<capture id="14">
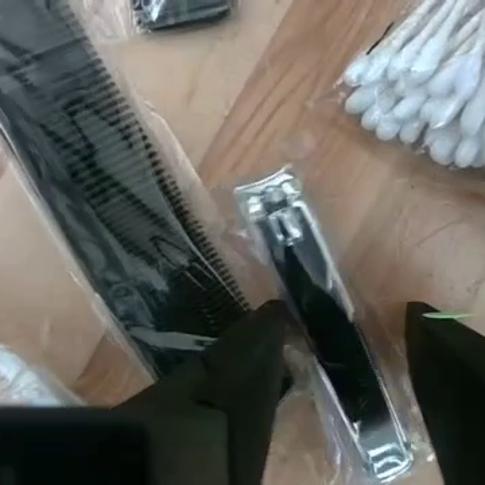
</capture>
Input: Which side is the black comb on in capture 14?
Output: left
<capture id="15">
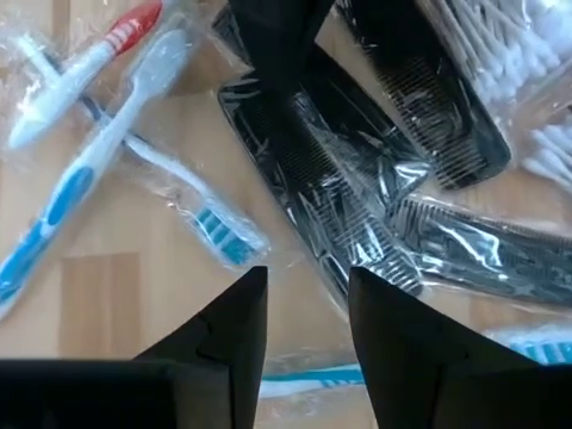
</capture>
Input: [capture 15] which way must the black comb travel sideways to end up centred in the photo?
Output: left
